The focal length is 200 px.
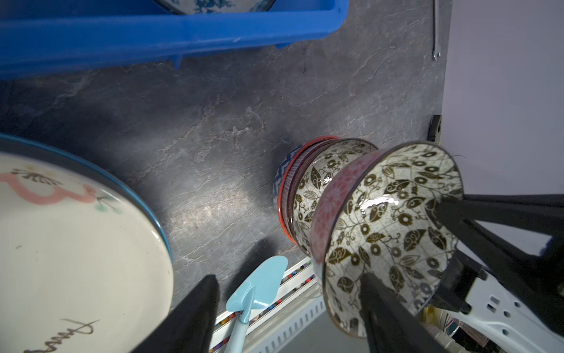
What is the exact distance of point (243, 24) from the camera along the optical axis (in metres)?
0.103

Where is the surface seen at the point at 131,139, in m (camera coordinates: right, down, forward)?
(-0.130, -0.027, 0.167)

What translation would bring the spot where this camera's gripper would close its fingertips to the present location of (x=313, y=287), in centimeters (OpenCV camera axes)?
(4.7, 12.8, 23.9)

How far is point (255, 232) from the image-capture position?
0.820ft

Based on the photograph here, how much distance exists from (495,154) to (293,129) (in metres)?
0.481

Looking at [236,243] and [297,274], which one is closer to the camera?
[236,243]

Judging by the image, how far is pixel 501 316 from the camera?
0.229 m

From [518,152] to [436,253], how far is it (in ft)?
1.443

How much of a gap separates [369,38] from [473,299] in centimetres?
33.9

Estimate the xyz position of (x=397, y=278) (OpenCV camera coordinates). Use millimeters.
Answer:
(91, 80, 161)

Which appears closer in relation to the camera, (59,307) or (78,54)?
(78,54)

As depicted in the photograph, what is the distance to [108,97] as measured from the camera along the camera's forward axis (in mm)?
154

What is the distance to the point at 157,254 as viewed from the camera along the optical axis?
152 millimetres

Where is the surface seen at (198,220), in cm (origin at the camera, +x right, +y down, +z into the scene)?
(-9.2, 4.7, 21.0)

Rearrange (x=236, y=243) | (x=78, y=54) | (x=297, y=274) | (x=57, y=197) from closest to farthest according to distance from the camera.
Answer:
(x=78, y=54)
(x=57, y=197)
(x=236, y=243)
(x=297, y=274)

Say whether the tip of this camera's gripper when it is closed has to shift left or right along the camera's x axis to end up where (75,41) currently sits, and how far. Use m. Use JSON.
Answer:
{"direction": "left", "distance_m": 0.079}

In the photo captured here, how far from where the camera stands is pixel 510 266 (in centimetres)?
12.3

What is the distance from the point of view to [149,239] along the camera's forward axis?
0.480 ft

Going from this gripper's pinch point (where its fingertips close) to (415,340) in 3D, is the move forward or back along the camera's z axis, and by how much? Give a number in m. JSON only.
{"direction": "back", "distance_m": 0.035}

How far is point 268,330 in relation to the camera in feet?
0.978

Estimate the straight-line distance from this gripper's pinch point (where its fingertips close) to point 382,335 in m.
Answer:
0.043

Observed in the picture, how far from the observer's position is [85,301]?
0.151 metres

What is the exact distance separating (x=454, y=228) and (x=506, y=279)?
0.035 m

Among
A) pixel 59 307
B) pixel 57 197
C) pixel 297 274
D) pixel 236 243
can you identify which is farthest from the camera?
pixel 297 274

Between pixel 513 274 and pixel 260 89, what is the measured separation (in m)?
0.238

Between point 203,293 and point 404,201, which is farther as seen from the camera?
point 404,201

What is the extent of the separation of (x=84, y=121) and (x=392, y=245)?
0.863ft
